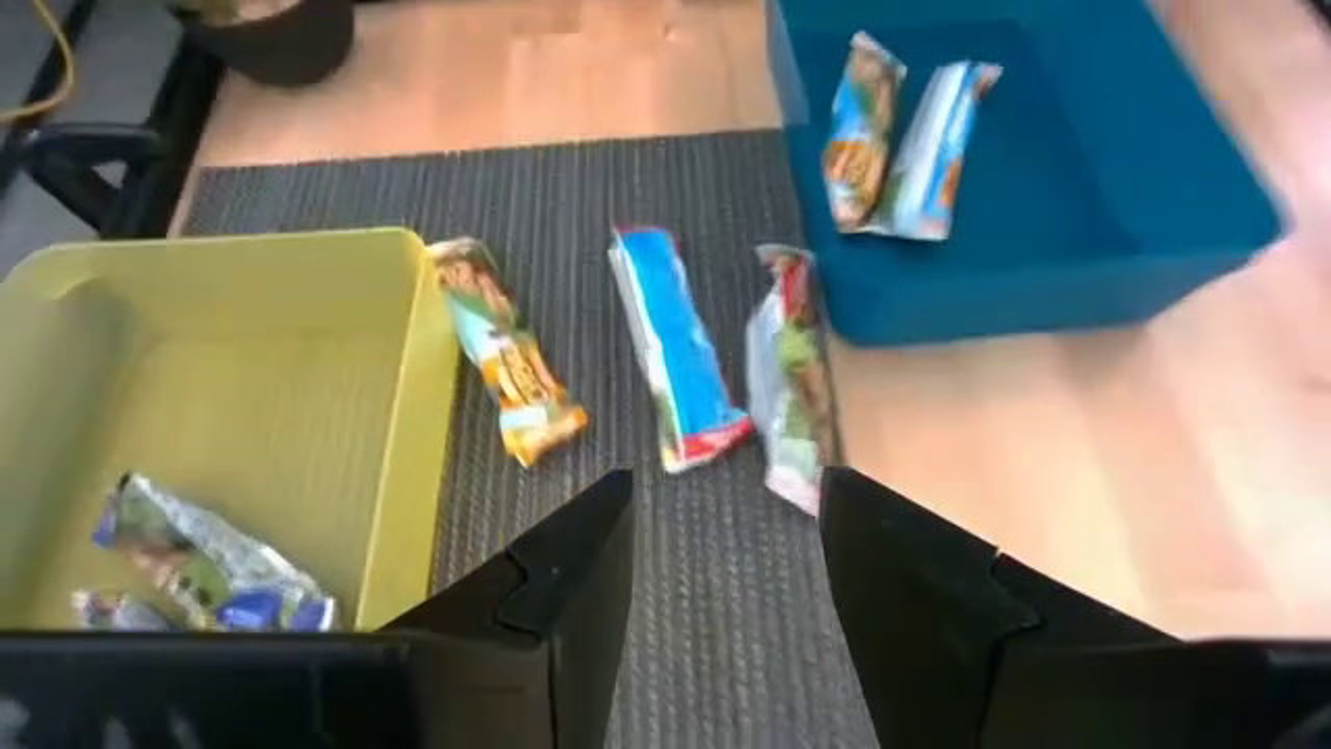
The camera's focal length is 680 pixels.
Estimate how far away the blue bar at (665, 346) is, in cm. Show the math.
Real size ≈ 3.5 cm
Endpoints: (636, 354), (708, 335)
Apparent size = √((708 − 636)² + (354 − 335)²) = 74 px
Depth = focal length × real size / apparent size = 680 × 3.5 / 74 = 32.2 cm
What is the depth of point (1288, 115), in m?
0.390
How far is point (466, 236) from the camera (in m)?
0.378
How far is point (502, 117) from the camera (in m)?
0.422
